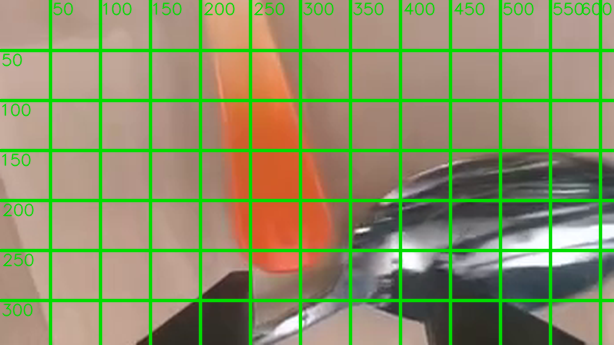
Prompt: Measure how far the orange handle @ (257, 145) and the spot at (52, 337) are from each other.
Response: 72 millimeters.

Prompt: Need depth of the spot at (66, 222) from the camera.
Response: 131 millimeters.

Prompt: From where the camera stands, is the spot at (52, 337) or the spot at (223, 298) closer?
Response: The spot at (223, 298).

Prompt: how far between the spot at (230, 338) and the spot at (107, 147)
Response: 60 millimeters.

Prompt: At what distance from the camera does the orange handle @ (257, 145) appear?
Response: 127 millimeters.

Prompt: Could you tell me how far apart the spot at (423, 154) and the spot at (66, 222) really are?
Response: 84 millimeters.

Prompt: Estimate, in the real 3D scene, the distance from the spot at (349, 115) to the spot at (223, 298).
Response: 52 millimeters.

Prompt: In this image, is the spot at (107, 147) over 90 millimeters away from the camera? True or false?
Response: True.

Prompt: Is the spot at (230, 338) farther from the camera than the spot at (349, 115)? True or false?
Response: False.

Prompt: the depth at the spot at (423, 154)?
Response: 133 millimeters.

